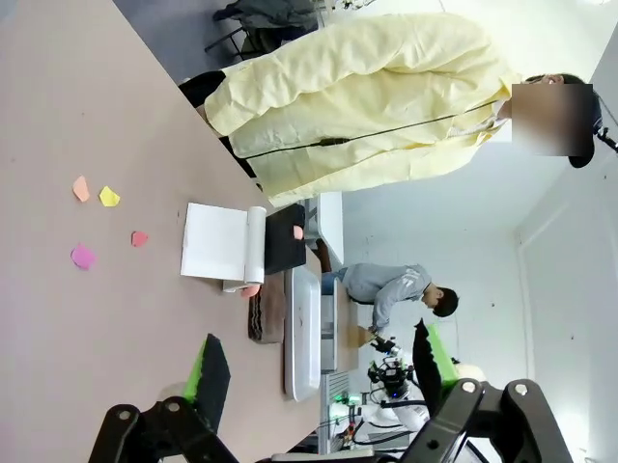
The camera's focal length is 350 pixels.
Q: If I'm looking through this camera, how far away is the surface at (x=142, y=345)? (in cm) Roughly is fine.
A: 35 centimeters, roughly.
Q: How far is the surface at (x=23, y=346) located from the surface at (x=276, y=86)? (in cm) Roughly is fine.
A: Around 59 centimeters, point to point.
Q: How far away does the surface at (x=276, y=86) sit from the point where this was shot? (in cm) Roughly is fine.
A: Around 61 centimeters.
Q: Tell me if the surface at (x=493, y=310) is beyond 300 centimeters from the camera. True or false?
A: True.
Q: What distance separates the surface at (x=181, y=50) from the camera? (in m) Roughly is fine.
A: About 1.60 meters.
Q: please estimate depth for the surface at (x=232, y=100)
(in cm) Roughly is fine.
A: Roughly 62 centimeters.
